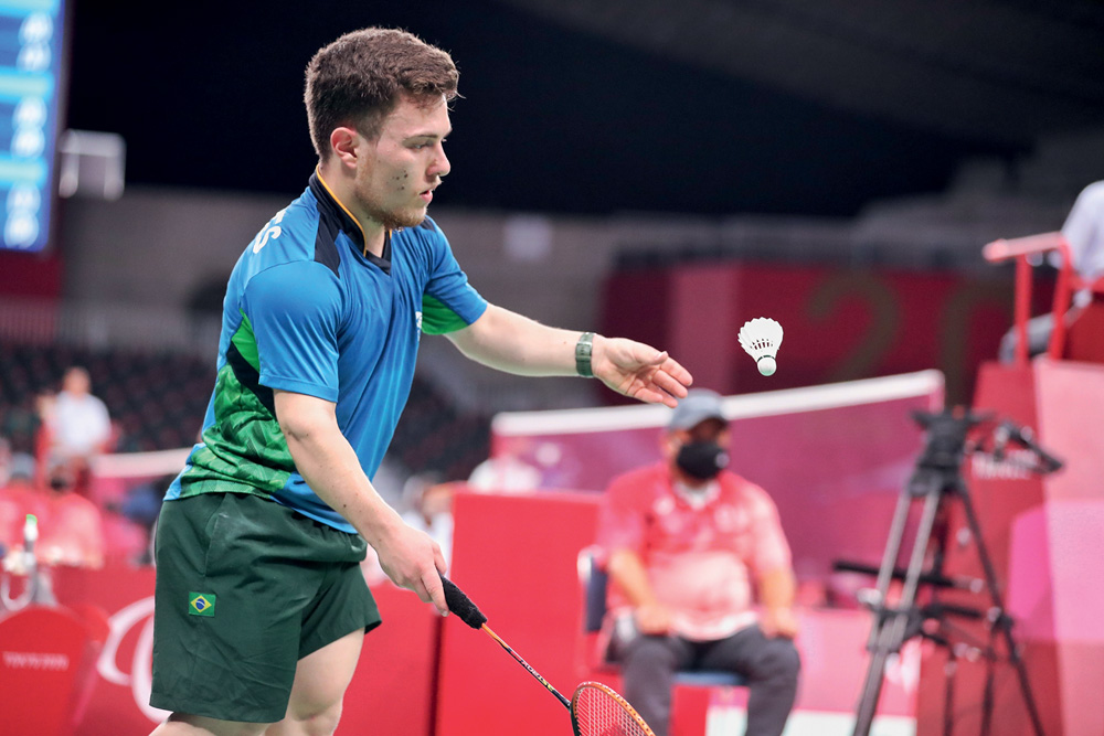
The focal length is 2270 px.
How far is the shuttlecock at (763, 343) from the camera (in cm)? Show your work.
Edge pixels: (763, 317), (763, 376)
Physical span ≈ 10.9 cm
Span in the image = 376 − 317 = 59 px
Distance from the camera = focal length × physical span ÷ span in the image = 2270 × 10.9 ÷ 59 = 419.4 cm
